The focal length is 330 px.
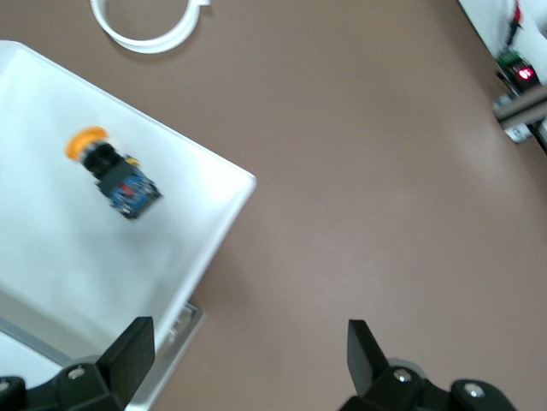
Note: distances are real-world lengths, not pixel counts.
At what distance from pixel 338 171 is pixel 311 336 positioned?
0.841ft

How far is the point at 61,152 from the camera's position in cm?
30.7

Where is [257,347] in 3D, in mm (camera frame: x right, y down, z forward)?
(-27, 212, 499)

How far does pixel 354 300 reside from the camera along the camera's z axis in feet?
1.668

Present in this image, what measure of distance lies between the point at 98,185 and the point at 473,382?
27.9 cm

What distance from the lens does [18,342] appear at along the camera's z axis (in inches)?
10.98

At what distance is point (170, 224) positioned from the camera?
0.308m

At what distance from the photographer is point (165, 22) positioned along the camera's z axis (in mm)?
532

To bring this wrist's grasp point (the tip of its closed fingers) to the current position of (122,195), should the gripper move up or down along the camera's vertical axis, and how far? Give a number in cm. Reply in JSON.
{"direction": "up", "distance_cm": 6.9}

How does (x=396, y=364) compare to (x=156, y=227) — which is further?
(x=396, y=364)

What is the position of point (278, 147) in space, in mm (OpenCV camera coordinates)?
(4, -93, 523)

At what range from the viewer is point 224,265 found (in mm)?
506

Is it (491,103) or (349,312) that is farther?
(491,103)

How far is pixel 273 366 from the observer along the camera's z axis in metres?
0.497

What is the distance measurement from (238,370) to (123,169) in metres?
0.361

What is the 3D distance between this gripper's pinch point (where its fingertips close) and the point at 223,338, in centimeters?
36.8

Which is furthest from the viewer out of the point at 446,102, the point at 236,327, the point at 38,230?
the point at 446,102

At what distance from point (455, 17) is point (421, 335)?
52.2cm

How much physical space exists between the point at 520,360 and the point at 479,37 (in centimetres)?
52.6

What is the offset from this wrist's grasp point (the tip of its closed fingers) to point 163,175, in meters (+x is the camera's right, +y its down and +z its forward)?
(-0.094, -0.088, 0.144)

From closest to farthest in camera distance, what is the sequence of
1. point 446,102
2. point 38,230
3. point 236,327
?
point 38,230
point 236,327
point 446,102

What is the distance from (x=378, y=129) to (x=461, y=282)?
27.5 cm

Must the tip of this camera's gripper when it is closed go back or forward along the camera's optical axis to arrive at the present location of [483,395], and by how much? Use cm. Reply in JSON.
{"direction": "back", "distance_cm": 7.1}

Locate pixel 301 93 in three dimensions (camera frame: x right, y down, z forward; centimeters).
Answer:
(4.1, -18.1, 53.0)

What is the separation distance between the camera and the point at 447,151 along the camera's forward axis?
531mm

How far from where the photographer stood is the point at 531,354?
1.674 feet

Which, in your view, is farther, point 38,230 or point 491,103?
point 491,103
